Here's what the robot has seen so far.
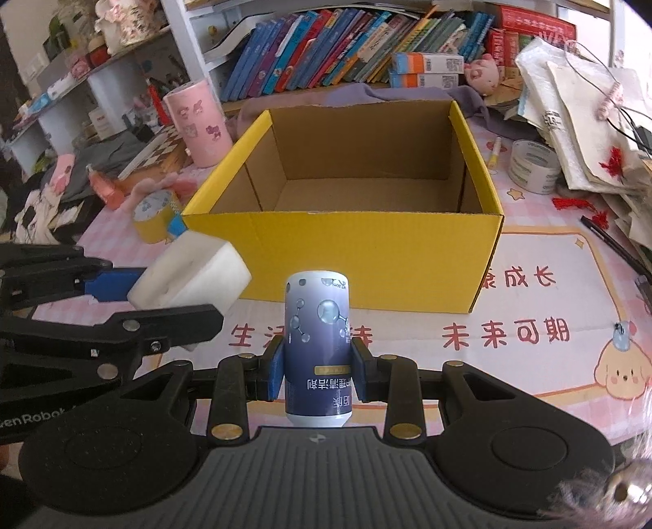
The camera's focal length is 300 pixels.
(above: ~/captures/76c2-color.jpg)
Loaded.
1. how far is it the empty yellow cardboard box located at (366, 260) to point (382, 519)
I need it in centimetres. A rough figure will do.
20 cm
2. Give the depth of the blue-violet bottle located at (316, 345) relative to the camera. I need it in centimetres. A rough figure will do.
12 cm
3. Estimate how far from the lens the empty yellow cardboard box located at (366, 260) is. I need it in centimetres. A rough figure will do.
22 cm
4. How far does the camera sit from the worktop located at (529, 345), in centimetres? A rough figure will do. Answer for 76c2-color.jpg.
22 cm
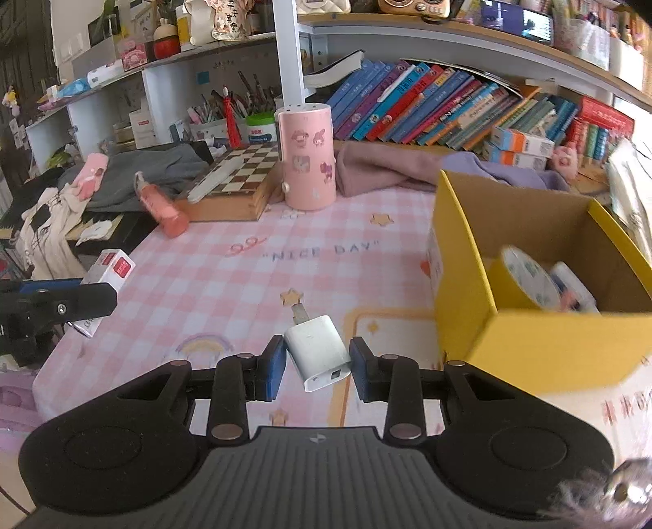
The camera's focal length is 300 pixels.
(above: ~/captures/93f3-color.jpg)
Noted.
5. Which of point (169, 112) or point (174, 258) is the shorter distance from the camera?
point (174, 258)
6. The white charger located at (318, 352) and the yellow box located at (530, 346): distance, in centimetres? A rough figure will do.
15 cm
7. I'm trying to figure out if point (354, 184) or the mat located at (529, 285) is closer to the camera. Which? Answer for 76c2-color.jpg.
the mat located at (529, 285)
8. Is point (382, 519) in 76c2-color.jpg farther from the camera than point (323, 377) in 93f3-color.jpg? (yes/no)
no
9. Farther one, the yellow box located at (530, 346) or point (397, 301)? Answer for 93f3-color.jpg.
point (397, 301)
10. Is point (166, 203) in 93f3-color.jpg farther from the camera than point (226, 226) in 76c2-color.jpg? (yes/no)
yes
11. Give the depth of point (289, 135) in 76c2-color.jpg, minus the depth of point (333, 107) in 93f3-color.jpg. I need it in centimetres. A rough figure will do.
-23 cm
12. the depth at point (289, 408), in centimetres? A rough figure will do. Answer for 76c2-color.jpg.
12 cm
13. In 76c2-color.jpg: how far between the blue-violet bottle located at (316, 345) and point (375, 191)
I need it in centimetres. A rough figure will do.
30 cm
